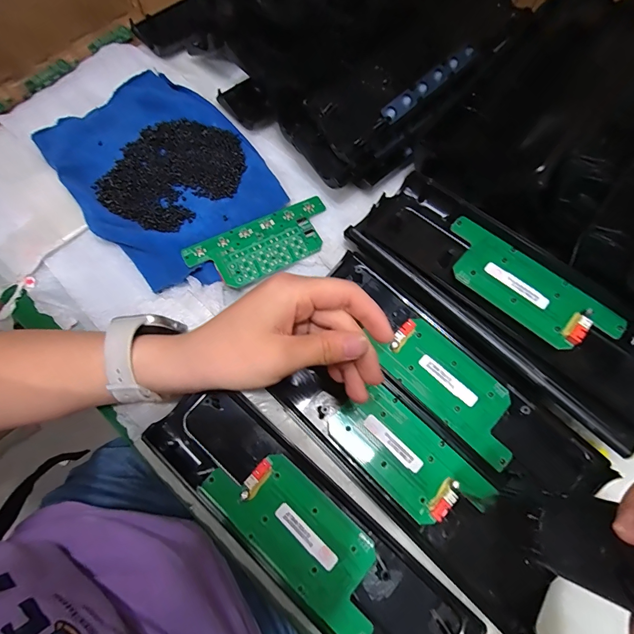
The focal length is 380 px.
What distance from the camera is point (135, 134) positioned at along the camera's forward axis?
14.52 inches

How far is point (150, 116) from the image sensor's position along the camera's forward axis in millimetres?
376

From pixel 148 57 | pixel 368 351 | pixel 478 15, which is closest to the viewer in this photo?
pixel 368 351

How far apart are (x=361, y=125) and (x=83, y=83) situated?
311 millimetres

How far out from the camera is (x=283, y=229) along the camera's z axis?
13.48 inches

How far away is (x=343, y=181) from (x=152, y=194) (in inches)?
7.14

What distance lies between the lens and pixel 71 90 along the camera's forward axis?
1.282ft

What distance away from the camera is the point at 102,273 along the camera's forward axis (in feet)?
1.067

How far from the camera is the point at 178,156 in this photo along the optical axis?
14.50 inches

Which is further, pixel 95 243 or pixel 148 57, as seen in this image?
pixel 148 57

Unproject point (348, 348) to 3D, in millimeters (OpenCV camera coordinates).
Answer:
(19, 19, 232)

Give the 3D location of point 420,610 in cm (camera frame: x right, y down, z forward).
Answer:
(6.6, 18.8, 25.1)

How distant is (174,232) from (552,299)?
31.1 cm

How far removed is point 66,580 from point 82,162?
35.0cm

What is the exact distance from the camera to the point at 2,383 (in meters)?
0.247

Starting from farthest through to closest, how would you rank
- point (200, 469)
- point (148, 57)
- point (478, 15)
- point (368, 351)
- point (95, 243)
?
1. point (148, 57)
2. point (478, 15)
3. point (95, 243)
4. point (200, 469)
5. point (368, 351)

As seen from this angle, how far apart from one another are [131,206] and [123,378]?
18.7 centimetres

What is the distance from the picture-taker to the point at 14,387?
0.810ft

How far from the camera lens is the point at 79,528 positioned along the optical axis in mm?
343

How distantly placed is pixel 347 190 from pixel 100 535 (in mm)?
392

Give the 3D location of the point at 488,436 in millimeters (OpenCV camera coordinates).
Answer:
(124, 87, 282)

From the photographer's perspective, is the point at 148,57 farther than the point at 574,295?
Yes

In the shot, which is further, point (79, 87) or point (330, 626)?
point (79, 87)
